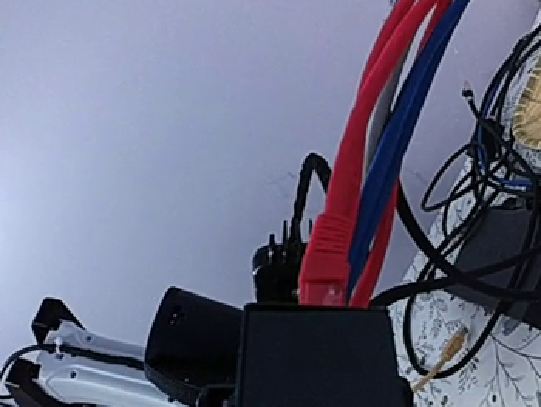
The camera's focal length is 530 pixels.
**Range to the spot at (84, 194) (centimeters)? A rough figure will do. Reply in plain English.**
The spot at (84, 194) appears at a camera distance of 75 centimeters.

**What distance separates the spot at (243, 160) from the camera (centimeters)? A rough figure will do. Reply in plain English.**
In this image, the depth of the spot at (243, 160) is roughly 75 centimeters.

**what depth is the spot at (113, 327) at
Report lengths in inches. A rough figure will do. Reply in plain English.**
The spot at (113, 327) sits 31 inches from the camera.

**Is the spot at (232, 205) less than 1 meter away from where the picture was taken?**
yes

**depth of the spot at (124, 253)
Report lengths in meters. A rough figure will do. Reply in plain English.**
The depth of the spot at (124, 253) is 0.77 meters.

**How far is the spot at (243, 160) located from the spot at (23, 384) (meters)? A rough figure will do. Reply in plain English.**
Straight-line distance, the spot at (243, 160) to the spot at (23, 384): 0.44 meters.

